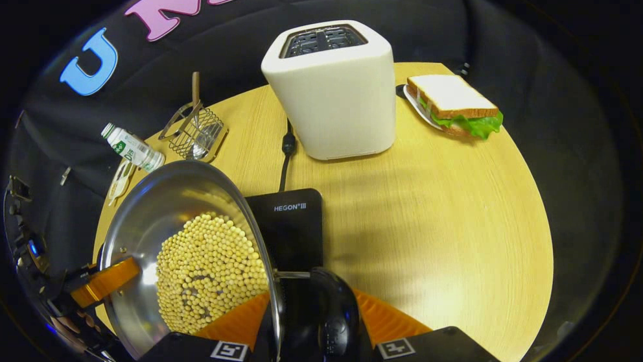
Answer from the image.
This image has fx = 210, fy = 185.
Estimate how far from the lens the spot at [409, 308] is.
15.2 centimetres
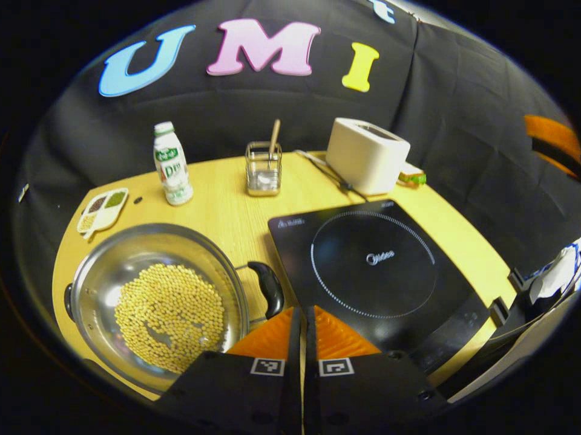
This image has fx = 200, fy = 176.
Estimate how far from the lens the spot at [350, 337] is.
8.6 centimetres
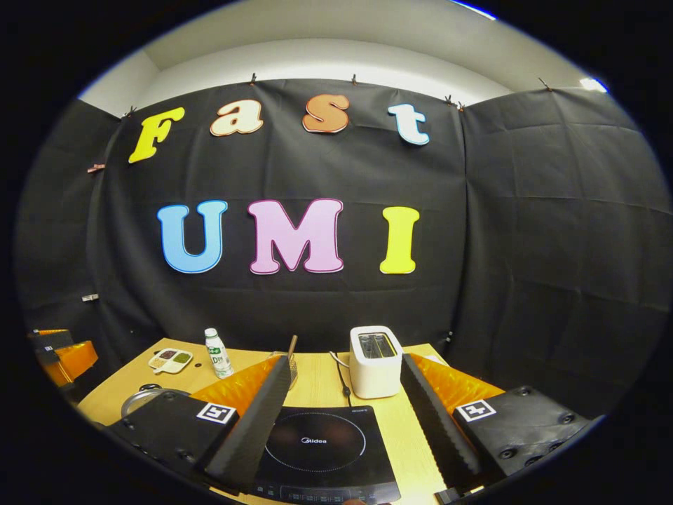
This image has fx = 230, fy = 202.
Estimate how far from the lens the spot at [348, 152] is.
90.6 centimetres
